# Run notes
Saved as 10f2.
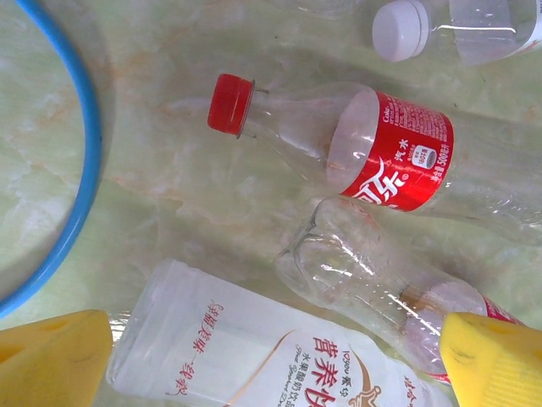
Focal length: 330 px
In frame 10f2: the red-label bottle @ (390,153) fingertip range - 0.108 metres
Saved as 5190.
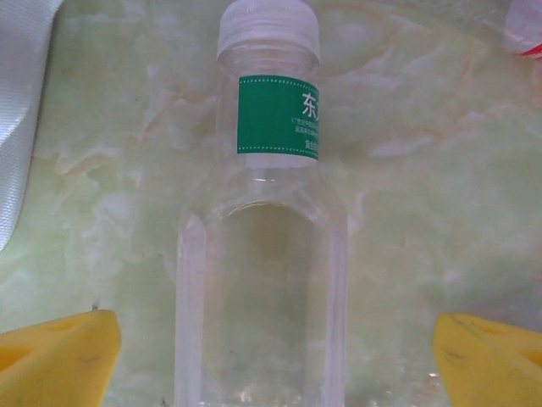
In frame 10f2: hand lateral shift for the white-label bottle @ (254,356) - 0.010 metres left
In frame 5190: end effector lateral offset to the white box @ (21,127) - 0.112 metres left
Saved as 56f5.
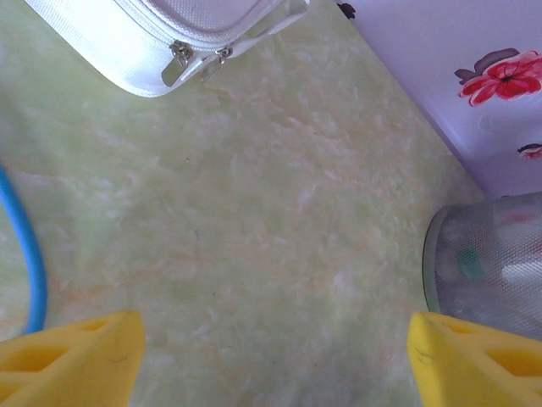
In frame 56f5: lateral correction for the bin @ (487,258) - right
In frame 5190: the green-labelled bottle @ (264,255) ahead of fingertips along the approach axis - 0.063 metres
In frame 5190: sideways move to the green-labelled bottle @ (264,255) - 0.006 metres left
